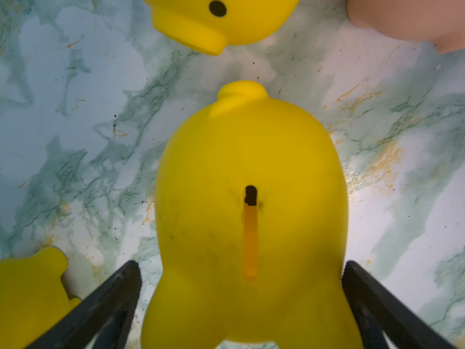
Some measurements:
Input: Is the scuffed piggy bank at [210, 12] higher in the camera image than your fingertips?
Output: Yes.
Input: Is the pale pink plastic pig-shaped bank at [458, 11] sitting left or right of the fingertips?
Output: Right.
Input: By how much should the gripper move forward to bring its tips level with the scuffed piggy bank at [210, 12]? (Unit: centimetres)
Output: 4.3 centimetres.
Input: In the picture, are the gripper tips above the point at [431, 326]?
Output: Yes.
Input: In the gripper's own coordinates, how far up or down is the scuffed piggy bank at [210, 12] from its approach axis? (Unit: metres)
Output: 0.097 metres up.
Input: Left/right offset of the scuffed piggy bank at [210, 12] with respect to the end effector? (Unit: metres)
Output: 0.011 metres left.
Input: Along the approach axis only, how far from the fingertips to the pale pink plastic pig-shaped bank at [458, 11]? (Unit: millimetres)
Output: 41 millimetres.
